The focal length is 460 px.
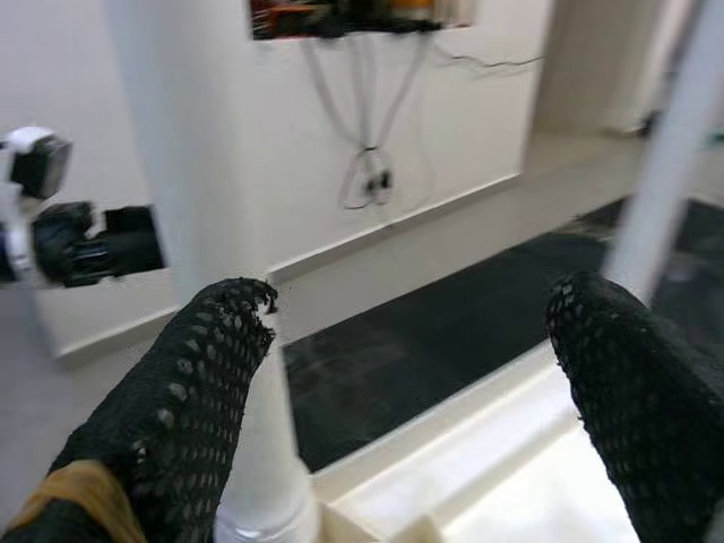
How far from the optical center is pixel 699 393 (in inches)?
2.45

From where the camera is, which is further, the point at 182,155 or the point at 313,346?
the point at 313,346

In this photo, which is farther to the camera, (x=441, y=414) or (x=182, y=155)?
(x=441, y=414)

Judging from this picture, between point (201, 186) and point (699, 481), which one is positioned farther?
point (201, 186)

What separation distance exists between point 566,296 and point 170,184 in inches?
5.59

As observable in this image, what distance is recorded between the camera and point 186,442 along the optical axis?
0.065 meters

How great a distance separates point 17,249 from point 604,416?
0.356m

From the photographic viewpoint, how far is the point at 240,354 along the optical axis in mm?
84

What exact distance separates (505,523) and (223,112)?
27.2 cm

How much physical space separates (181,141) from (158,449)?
5.05 inches

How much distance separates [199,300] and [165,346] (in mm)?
13

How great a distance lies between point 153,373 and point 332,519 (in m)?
0.241

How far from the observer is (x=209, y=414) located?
0.072 m

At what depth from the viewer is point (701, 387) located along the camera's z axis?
6.3 centimetres

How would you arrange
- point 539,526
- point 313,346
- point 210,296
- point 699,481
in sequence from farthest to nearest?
point 313,346
point 539,526
point 210,296
point 699,481

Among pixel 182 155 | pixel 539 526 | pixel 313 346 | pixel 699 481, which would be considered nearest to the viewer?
pixel 699 481

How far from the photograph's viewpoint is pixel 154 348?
74 millimetres

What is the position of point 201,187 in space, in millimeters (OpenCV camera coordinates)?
(-62, -29, 172)

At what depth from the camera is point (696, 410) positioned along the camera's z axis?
0.202 ft

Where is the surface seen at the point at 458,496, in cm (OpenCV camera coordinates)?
(5.6, 14.2, 28.6)

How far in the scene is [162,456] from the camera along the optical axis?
0.198ft

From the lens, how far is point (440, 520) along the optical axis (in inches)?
10.79

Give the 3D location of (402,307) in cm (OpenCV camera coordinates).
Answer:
(3.5, 4.3, 47.5)
